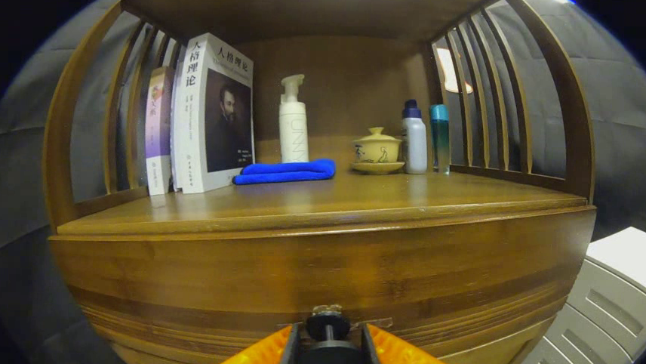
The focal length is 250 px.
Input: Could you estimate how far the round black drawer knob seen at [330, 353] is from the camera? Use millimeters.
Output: 94 mm.
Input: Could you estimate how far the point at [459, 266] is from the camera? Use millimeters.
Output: 133 mm.
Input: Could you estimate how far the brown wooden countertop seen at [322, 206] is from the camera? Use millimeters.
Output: 153 mm.
